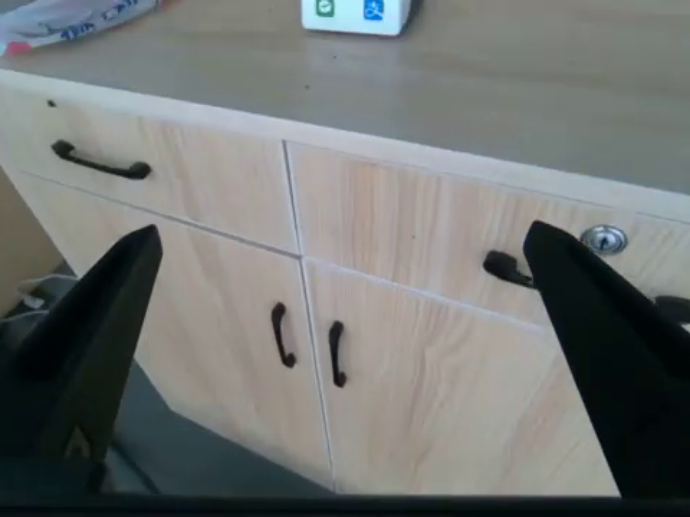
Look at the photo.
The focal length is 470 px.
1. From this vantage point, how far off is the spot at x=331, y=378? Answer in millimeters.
562 millimeters
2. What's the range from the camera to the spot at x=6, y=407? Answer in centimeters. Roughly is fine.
7 centimeters
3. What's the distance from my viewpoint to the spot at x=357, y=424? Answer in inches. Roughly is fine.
25 inches
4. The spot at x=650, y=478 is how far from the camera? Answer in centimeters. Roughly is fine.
8 centimeters
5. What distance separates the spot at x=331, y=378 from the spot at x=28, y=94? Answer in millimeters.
438 millimeters
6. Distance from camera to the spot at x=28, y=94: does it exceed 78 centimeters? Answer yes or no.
no
